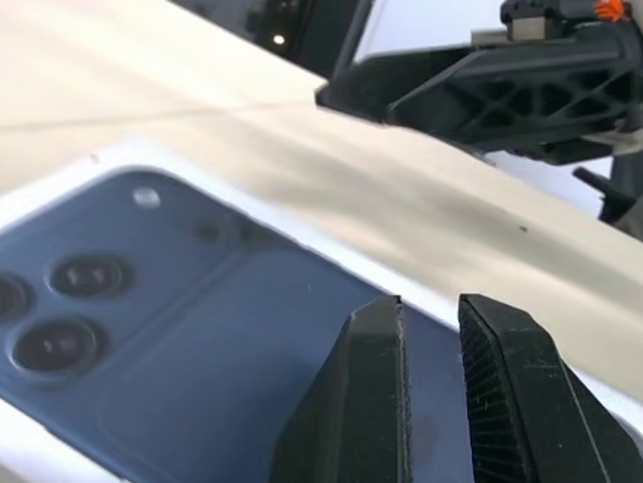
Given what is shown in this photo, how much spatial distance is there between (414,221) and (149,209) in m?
0.20

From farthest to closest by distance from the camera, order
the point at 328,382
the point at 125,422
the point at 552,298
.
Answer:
the point at 552,298 > the point at 125,422 > the point at 328,382

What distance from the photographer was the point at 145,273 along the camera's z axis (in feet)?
0.53

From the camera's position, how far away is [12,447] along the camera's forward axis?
113 mm

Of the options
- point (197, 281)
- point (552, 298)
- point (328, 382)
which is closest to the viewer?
point (328, 382)

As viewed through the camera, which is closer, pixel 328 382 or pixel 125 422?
pixel 328 382

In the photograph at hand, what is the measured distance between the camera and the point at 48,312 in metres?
0.14

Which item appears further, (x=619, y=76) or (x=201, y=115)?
(x=201, y=115)

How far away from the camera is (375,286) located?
187 millimetres

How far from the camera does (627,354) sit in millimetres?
306

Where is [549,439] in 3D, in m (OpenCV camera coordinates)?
(0.025, 0.021, 0.060)

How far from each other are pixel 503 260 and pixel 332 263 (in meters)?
0.20

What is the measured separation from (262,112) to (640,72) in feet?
0.98

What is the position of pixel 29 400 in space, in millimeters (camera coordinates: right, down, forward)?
(-58, 32, 121)

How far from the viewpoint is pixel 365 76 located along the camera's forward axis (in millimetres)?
176

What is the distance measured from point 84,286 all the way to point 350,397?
0.10 meters

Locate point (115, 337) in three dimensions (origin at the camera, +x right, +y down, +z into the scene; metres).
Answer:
(-0.047, 0.022, 0.139)

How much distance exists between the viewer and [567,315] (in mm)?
323

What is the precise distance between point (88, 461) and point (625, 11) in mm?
206

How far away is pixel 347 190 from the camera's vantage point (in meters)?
0.37

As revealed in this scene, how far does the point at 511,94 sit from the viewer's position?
17.8 cm

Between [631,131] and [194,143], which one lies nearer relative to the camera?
[631,131]

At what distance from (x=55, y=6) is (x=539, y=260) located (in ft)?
1.41
